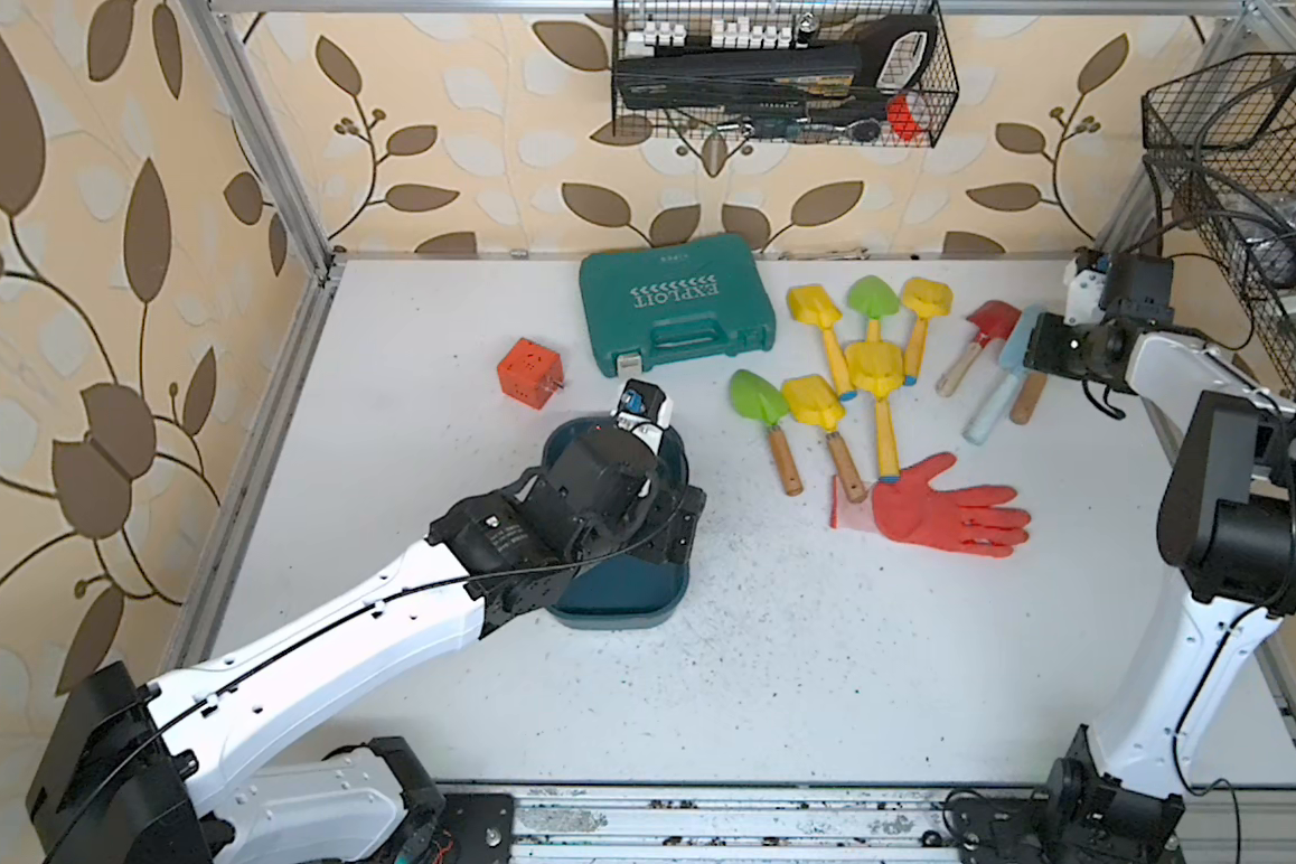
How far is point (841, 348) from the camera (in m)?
1.102
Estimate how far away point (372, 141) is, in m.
1.114
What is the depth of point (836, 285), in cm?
120.5
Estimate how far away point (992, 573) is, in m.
0.923
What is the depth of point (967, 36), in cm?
98.7
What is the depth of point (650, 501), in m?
0.691
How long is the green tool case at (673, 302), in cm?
25.0
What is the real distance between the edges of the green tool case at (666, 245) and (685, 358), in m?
0.168
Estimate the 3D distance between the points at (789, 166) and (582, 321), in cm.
35.7
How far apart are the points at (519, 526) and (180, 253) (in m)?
0.633
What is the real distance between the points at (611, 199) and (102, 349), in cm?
64.3
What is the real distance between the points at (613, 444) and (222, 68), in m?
0.750
